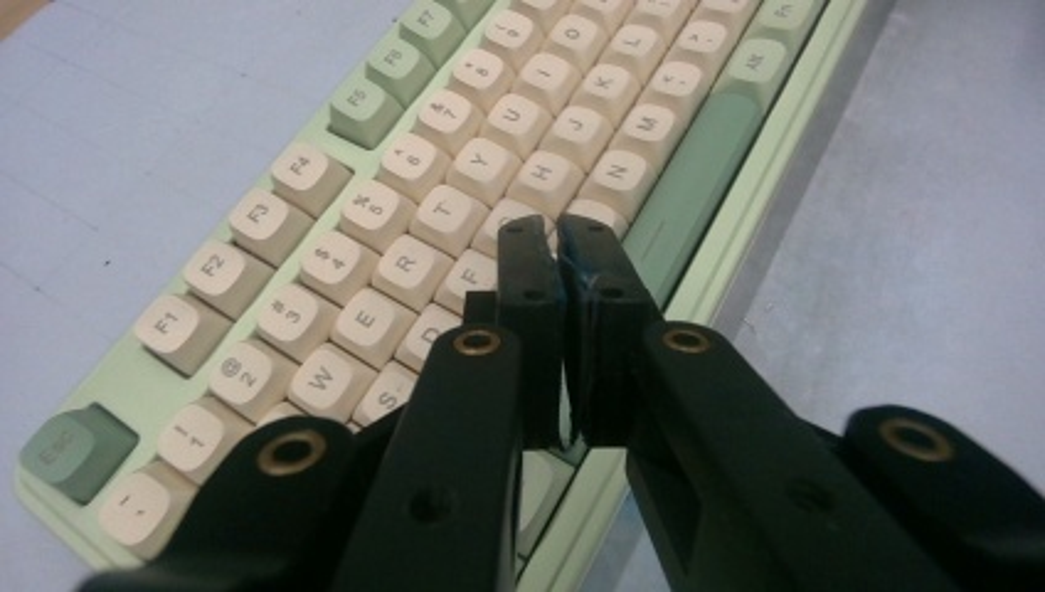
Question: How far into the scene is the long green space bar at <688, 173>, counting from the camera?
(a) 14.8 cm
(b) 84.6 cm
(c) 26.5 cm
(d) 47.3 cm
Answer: (a) 14.8 cm

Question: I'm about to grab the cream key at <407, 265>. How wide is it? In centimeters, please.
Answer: 1.6 cm

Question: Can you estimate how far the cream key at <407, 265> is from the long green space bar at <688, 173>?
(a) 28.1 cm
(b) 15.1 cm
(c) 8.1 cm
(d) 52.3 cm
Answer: (c) 8.1 cm

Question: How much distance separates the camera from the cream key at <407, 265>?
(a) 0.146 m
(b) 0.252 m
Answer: (a) 0.146 m

